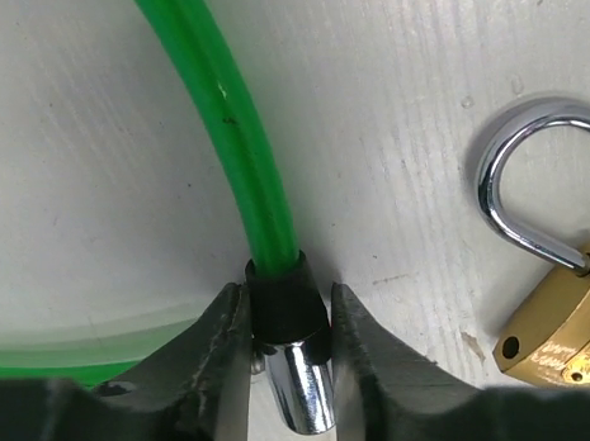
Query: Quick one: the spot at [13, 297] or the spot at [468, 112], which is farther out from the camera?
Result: The spot at [13, 297]
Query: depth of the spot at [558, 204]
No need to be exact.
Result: 13 centimetres
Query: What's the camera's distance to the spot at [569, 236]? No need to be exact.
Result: 14 centimetres
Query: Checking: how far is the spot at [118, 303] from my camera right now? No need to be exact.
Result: 15 centimetres
